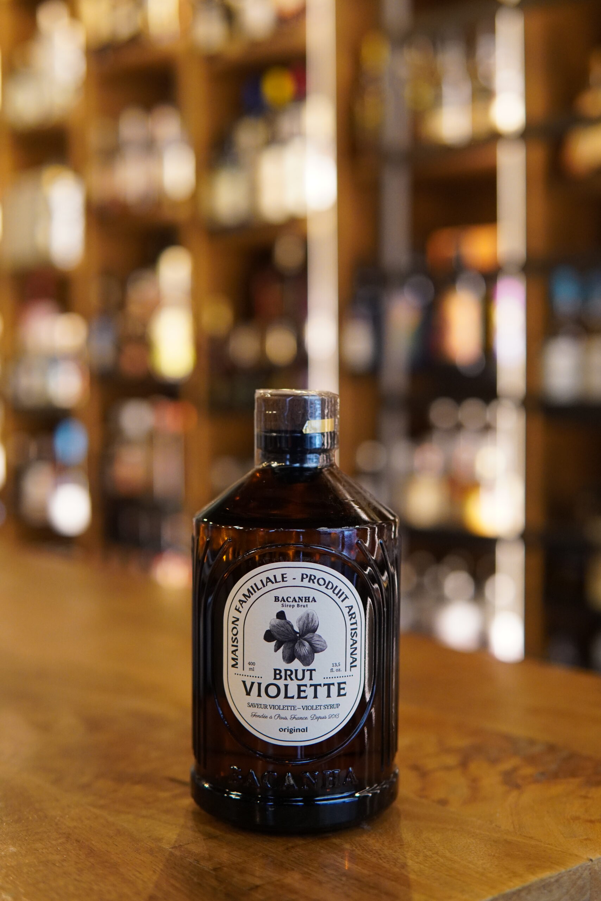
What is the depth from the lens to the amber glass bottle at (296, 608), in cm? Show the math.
Edges: (299, 391), (294, 831)
Physical size parallel to the image plane ≈ 16.7 cm
Size in the image = √((299 − 294)² + (831 − 391)²) = 440 px
Focal length ≈ 1130 px
Depth = focal length × physical size / size in the image = 1130 × 16.7 / 440 = 42.9 cm
